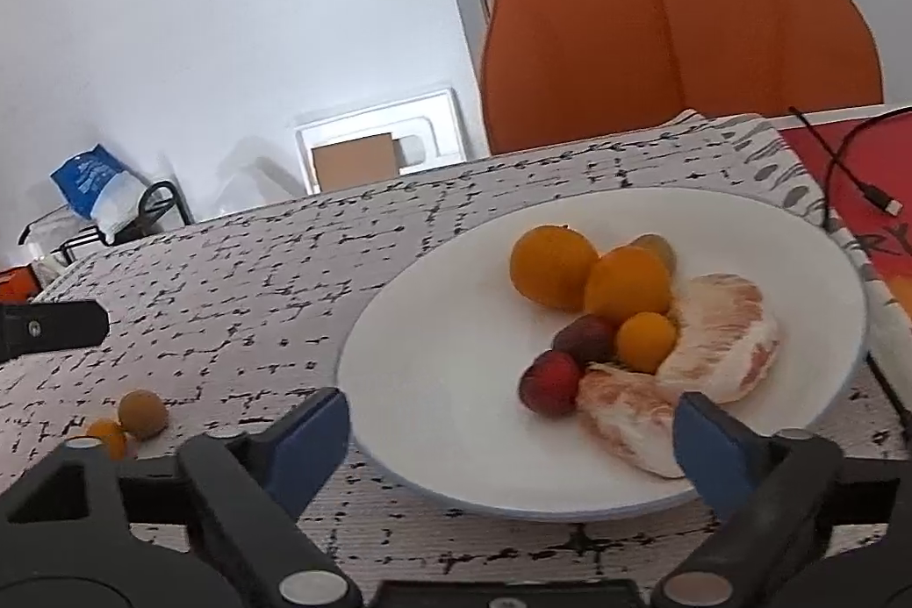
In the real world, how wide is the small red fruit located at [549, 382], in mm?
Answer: Around 21mm, I'd say.
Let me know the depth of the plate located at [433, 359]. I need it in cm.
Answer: That's 27.7cm.
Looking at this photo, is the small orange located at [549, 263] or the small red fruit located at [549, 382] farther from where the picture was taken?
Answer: That would be the small orange.
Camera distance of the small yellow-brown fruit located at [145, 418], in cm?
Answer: Roughly 28.6cm.
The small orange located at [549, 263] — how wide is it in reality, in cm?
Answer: 3.5cm, roughly.
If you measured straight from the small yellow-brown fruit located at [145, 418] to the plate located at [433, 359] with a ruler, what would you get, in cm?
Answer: My estimate is 15.6cm.
